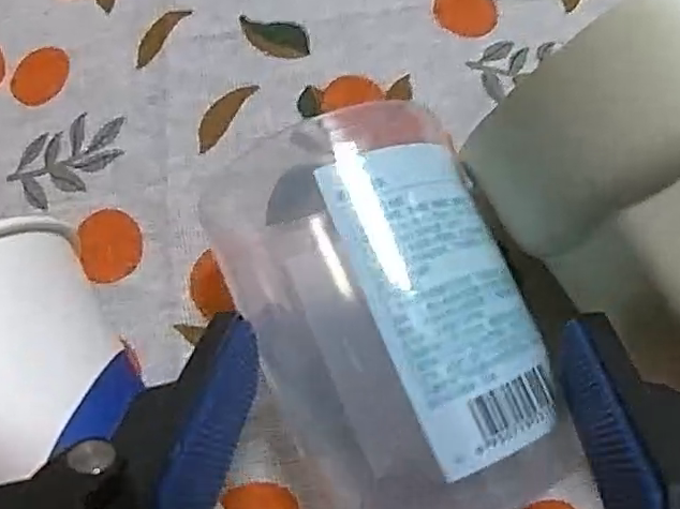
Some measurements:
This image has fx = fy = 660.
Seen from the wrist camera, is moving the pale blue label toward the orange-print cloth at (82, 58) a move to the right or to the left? left
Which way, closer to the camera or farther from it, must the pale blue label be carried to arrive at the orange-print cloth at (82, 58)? farther
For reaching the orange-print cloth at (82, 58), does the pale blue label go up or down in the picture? up
